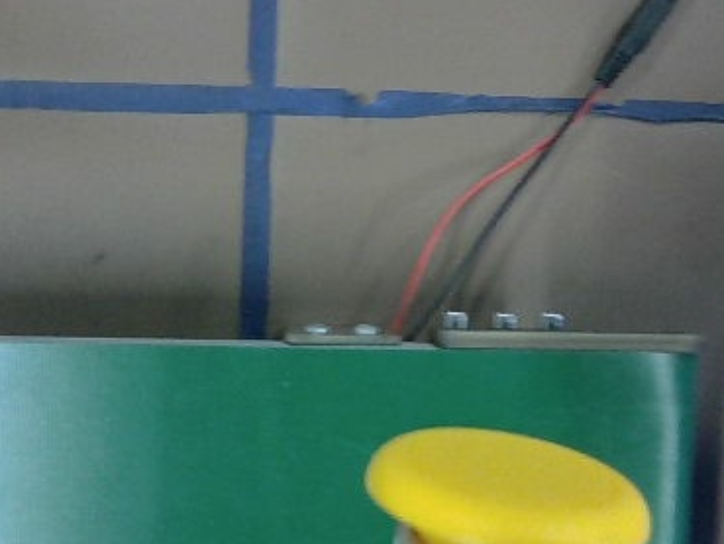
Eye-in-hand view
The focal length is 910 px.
Relative to the camera, the spot at pixel [14, 85] sits at a depth of 32.7 cm.
From the viewpoint of this photo, the spot at pixel [73, 105] is 32.8 cm away.
Weighing the spot at pixel [430, 442] against the spot at pixel [589, 107] for camera distance, the nearer is the spot at pixel [430, 442].
The spot at pixel [411, 50] has a depth from the camera of 33.3 cm.
In this image, the depth of the spot at pixel [171, 14] is roughly 32.9 cm.
